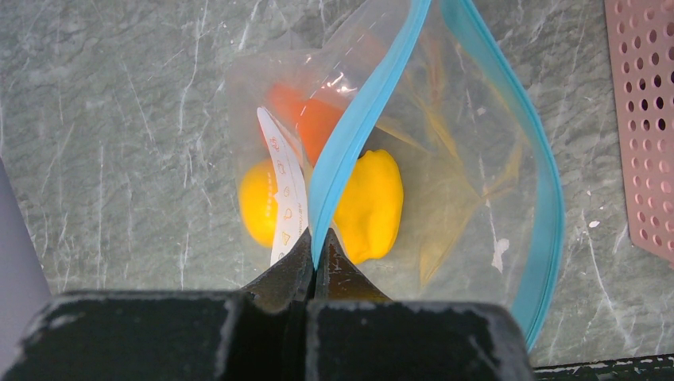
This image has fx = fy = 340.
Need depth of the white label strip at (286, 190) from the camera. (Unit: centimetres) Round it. Approximately 26 cm.
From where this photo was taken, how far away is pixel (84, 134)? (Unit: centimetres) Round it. Maybe 36 cm.
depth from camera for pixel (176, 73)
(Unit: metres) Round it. I'd estimate 0.34 m.
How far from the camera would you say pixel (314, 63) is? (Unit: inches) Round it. 12 in or so.
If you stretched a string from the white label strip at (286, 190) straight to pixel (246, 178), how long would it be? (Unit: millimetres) About 51 mm.
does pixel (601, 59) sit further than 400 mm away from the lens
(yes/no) no
